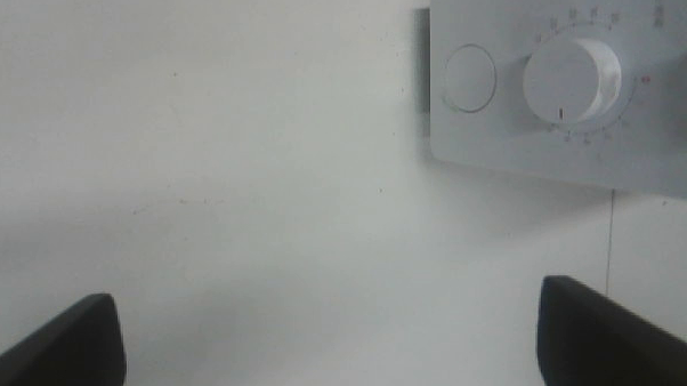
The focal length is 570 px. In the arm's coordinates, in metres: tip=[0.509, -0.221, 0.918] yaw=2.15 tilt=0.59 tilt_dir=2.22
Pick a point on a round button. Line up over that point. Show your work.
Round button: at (470, 77)
Going straight down, the gripper lands at: (106, 149)
Gap right in the image: about 0.182 m
Gap up in the image: about 0.021 m
Image right, in the arm's axes = (cos(yaw), sin(yaw)) = (cos(2.15), sin(2.15)) = (-0.547, 0.837)
Image up, in the arm's axes = (-sin(yaw), cos(yaw)) = (-0.837, -0.547)
Move = gap right * image right + gap up * image up = 0.182 * (-0.547, 0.837) + 0.021 * (-0.837, -0.547) = (-0.117, 0.141) m
Goal = tip + move = (0.509, -0.221) + (-0.117, 0.141) = (0.392, -0.080) m
Length of the move = sqrt((-0.117)^2 + 0.141^2) = 0.183 m
Lined up before moving (within 0.02 m)? 0.183 >= 0.02, so no
